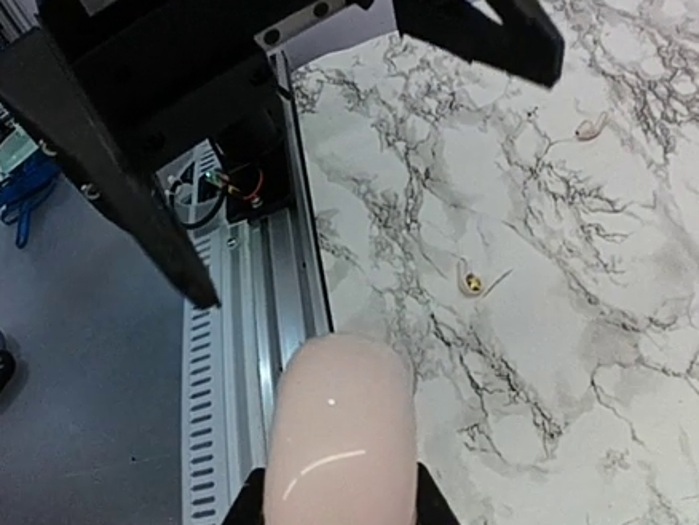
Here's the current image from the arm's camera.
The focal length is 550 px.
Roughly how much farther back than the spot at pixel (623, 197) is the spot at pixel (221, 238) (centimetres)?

13.1

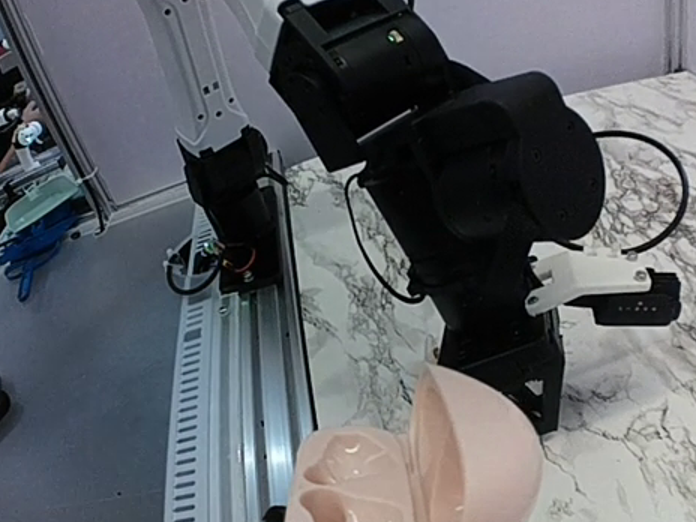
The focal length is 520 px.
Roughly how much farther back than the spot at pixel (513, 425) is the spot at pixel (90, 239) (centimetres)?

65.6

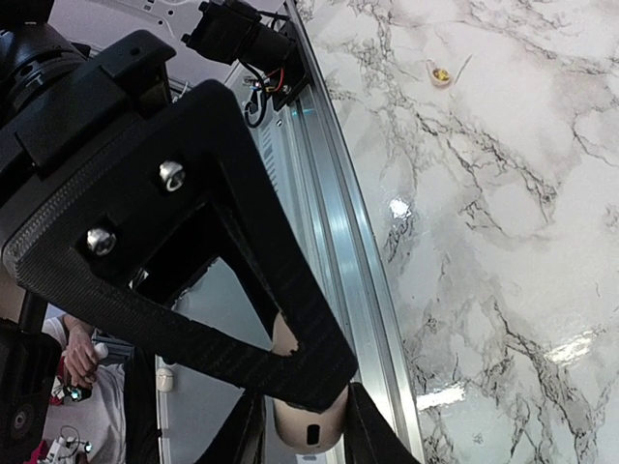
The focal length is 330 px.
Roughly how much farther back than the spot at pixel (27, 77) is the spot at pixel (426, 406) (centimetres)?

8.6

